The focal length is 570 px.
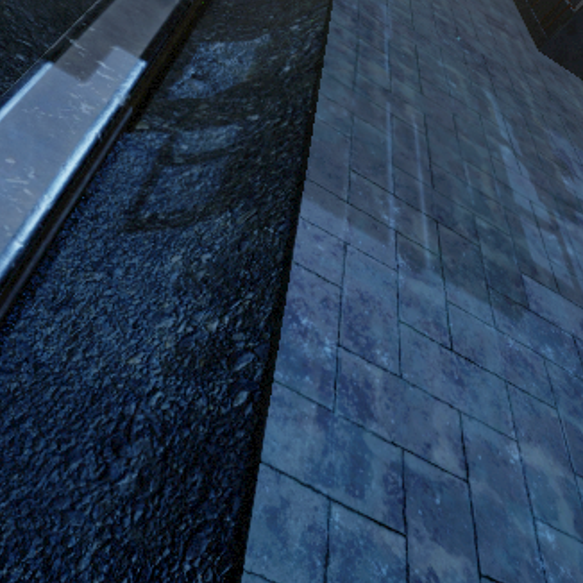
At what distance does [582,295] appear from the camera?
17.6 ft

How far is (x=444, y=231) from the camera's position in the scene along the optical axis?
469 cm

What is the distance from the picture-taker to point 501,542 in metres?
3.24

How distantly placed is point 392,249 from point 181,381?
5.86 feet

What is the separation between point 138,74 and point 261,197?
139 centimetres

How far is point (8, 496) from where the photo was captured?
2.75 metres

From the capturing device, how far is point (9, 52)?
14.7 feet

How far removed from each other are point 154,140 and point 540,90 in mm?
6358

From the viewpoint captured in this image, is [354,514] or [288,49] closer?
[354,514]

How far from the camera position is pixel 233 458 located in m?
2.76

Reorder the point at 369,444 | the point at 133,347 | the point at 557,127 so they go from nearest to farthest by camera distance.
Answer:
the point at 369,444
the point at 133,347
the point at 557,127

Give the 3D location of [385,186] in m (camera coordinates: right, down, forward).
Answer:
(0.71, -0.85, 4.57)

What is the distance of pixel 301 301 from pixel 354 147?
1869 millimetres

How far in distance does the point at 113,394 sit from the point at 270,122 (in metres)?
2.83

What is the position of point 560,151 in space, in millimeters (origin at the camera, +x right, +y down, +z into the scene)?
(3225, -1783, 7440)

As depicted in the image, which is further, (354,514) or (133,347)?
(133,347)

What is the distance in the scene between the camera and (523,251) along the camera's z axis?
5.25 metres

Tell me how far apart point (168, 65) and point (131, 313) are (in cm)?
332

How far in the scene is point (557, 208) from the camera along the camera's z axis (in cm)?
626

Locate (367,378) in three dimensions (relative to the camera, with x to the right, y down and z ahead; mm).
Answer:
(378, 436, 3301)

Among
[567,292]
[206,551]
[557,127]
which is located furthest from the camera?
[557,127]

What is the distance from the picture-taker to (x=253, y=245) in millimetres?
3806

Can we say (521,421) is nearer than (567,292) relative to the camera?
Yes
